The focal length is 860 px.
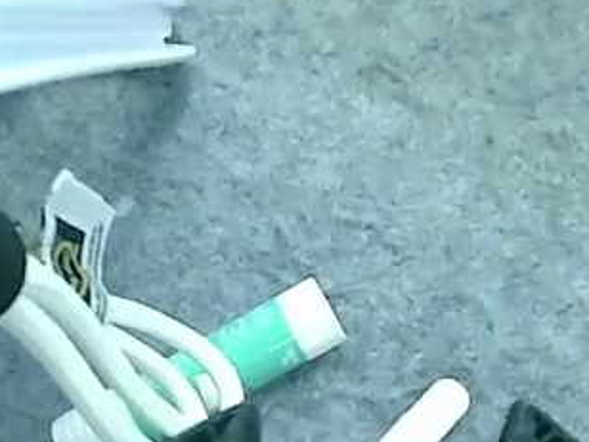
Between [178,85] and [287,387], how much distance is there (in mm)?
104

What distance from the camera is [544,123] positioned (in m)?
0.255

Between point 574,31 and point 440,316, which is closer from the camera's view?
point 440,316

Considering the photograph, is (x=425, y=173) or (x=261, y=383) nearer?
(x=261, y=383)

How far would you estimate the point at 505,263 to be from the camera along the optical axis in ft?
0.792

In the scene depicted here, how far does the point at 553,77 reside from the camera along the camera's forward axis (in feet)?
0.853

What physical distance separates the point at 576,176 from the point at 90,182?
5.75 inches

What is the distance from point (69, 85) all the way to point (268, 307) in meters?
0.108

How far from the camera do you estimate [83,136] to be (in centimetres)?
27.6

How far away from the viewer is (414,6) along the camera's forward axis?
276 millimetres

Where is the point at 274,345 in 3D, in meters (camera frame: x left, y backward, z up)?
(0.005, -0.225, -0.033)

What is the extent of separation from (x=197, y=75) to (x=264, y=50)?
23 millimetres

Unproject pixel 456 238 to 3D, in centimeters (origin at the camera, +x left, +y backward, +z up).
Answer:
(-4.6, -24.6, -0.5)

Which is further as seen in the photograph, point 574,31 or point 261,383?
point 574,31

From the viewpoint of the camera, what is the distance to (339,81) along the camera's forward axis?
270 mm

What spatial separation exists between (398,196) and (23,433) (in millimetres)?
127

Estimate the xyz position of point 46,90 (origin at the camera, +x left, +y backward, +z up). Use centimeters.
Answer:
(8.0, -28.4, 4.2)

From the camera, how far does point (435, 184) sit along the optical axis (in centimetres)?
25.3

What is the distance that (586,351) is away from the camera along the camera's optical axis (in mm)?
229

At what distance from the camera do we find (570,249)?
0.240 metres

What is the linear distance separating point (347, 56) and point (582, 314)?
0.107 m
